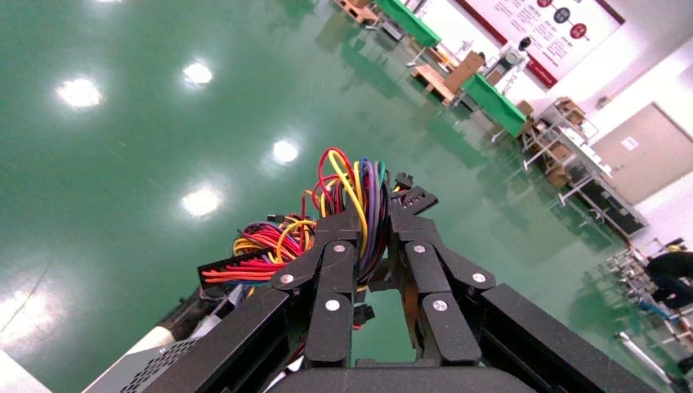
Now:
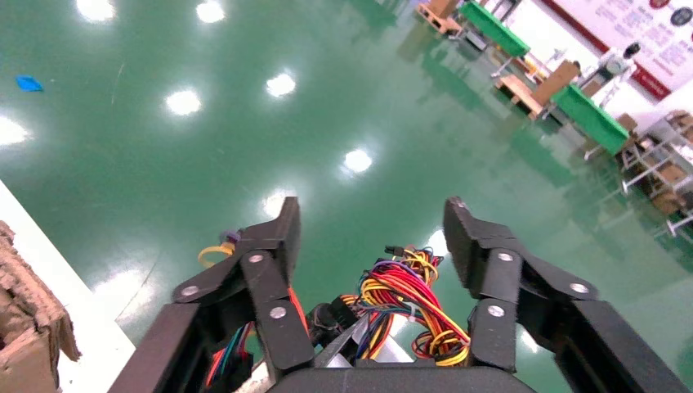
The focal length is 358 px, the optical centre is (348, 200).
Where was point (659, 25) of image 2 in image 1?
[545, 22]
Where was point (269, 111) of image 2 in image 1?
[177, 100]
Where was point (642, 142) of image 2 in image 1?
[537, 125]
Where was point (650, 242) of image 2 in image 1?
[546, 213]
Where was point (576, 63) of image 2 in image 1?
[481, 54]
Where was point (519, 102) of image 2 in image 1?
[433, 90]
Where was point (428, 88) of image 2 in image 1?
[348, 76]
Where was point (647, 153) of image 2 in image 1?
[541, 135]
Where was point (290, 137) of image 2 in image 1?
[203, 128]
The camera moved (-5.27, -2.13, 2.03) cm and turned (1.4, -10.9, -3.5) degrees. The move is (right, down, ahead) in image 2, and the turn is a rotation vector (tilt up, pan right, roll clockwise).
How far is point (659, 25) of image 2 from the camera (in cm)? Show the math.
Match in image 1: (545, 22)
Lens distortion: small
With the camera's turn undone = (545, 22) rotated by (-1.4, 10.9, 3.5) degrees = (654, 25)
Shift in x = 654 - 659 = -5 px, too small to triangulate
Depth ≈ 602.7 cm
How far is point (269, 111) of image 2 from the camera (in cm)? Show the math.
Match in image 1: (177, 100)
Lens distortion: small
With the camera's turn undone = (177, 100) rotated by (-1.4, 10.9, 3.5) degrees = (261, 108)
Shift in x = 261 - 269 = -8 px, too small to triangulate
Depth ≈ 200.1 cm
